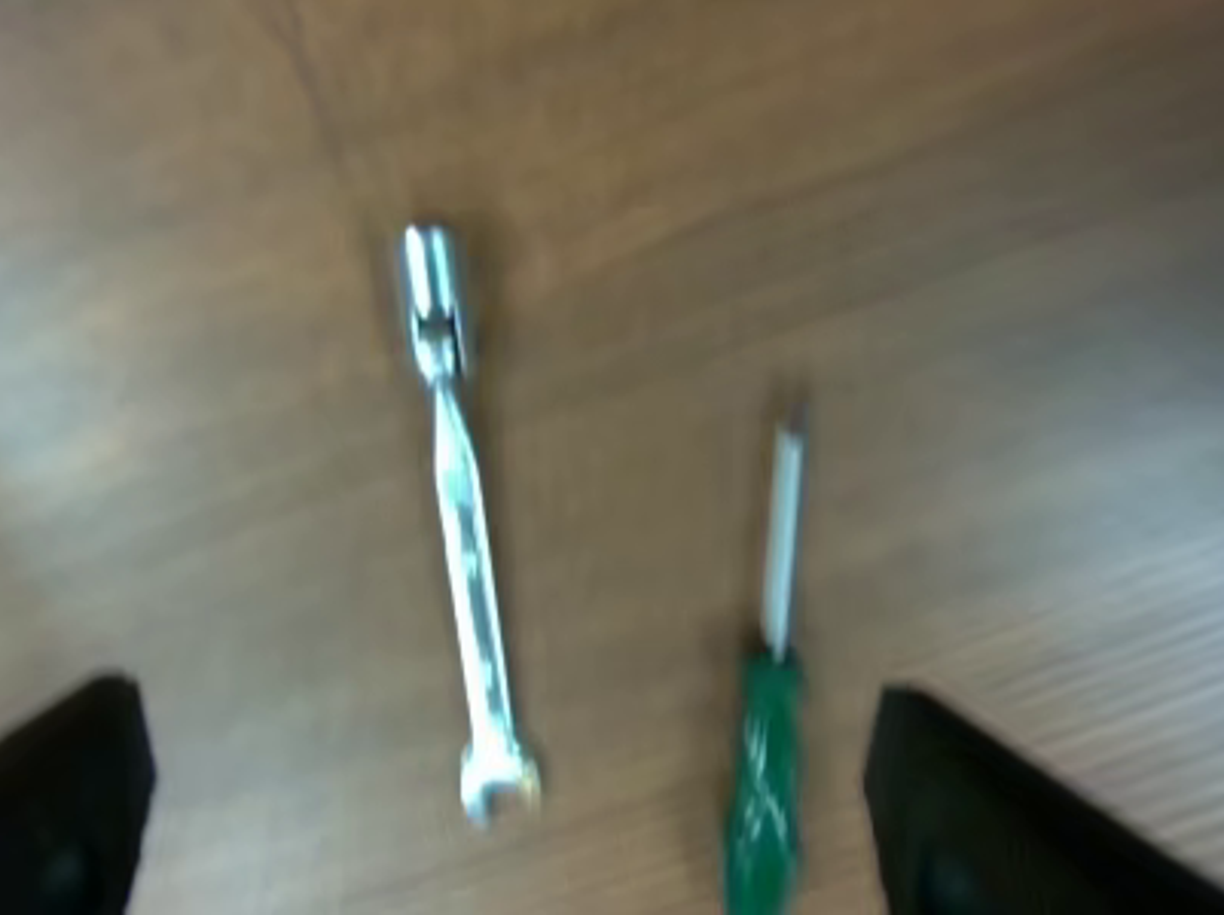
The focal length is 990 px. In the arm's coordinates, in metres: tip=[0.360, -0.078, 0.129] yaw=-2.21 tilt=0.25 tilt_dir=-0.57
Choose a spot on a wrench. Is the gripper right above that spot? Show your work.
Wrench: at (499, 767)
Going straight down, the gripper lands at: (519, 402)
Offset right in the picture ≈ -0.004 m
Offset up in the picture ≈ -0.094 m
Picture right, in the arm's axes = (cos(yaw), sin(yaw)) = (cos(-2.21), sin(-2.21)) = (-0.597, -0.803)
Picture up, in the arm's axes = (-sin(yaw), cos(yaw)) = (0.803, -0.597)
Move = offset right × picture right + offset up × picture up = -0.004 × (-0.597, -0.803) + (-0.094) × (0.803, -0.597) = (-0.073, 0.059) m
New position = tip + move = (0.360, -0.078) + (-0.073, 0.059) = (0.287, -0.019) m
Length of the move = √((-0.073)² + 0.059²) = 0.094 m
Lined up (within 0.02 m)? 0.094 ≥ 0.02, so no
